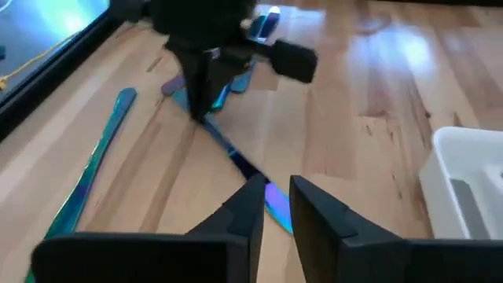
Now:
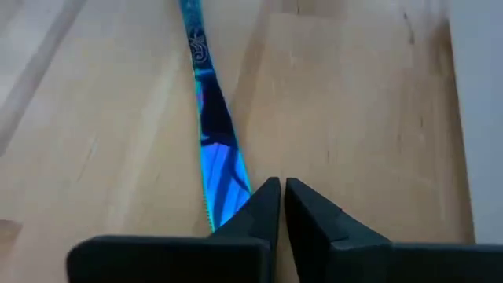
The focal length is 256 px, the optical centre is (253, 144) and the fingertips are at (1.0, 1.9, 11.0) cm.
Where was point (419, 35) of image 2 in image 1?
[404, 192]
